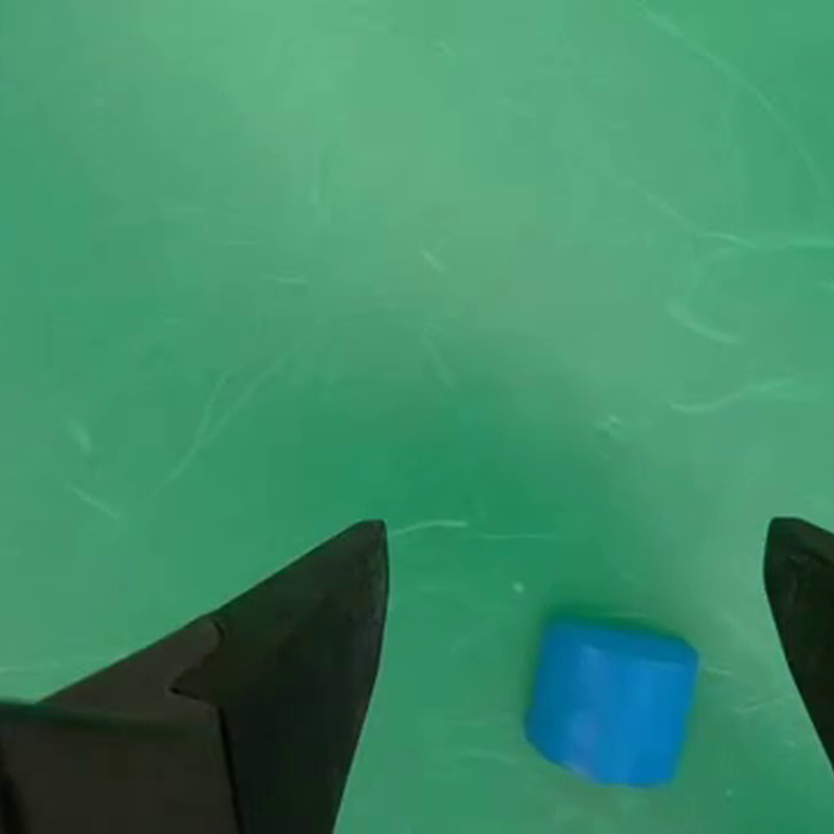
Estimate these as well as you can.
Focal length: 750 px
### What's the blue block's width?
The blue block: about 35 mm.

